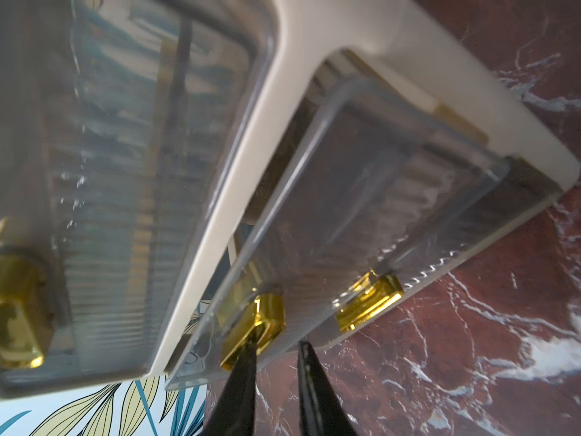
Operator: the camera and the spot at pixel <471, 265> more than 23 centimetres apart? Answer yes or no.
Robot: no
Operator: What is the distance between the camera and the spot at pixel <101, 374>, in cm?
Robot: ~12.8 centimetres
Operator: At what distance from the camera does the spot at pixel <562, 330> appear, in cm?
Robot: ~12.6 centimetres
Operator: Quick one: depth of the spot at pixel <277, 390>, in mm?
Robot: ~314 millimetres
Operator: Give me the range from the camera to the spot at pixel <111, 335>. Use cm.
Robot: ~10.3 centimetres
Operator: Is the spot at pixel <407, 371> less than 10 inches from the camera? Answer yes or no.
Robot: yes
